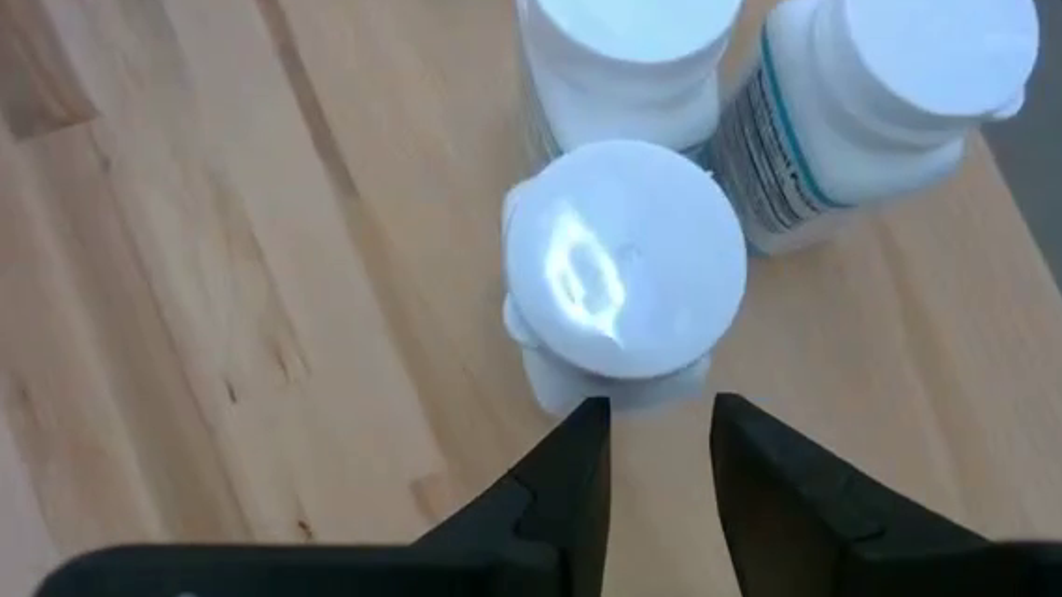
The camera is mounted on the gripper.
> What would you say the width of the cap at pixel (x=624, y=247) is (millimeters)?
39mm.
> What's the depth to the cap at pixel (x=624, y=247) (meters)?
0.096m.
